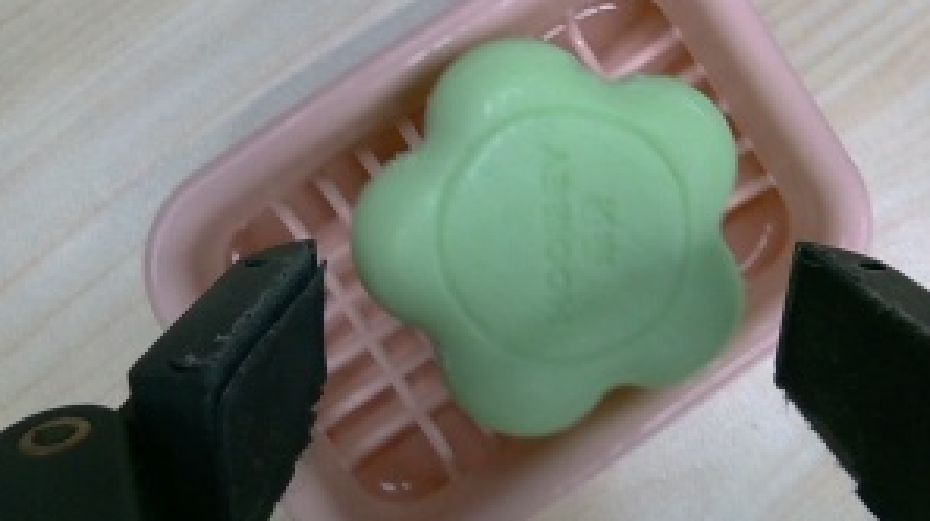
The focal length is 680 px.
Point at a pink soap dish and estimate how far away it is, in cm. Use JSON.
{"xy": [413, 484], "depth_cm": 13.7}
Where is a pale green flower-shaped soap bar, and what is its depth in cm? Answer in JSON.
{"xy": [541, 249], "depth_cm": 10.4}
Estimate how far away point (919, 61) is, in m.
0.16
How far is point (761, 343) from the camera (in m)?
0.12
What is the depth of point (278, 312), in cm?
8.0
